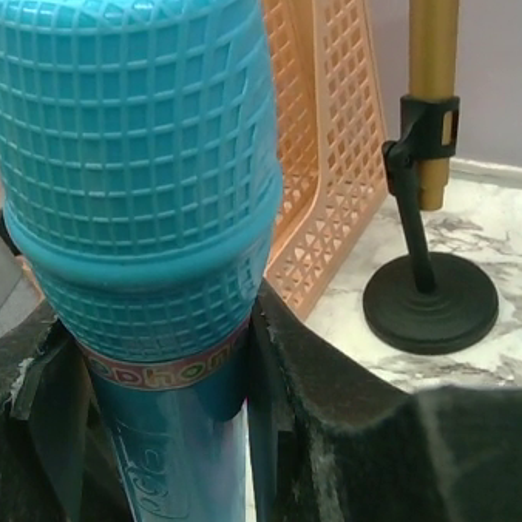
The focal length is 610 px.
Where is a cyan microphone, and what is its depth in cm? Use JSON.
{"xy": [128, 94], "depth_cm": 7.3}
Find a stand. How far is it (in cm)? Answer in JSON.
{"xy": [431, 303], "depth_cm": 51.1}
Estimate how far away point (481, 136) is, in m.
0.66
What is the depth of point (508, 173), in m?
0.65
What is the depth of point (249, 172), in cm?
8.7
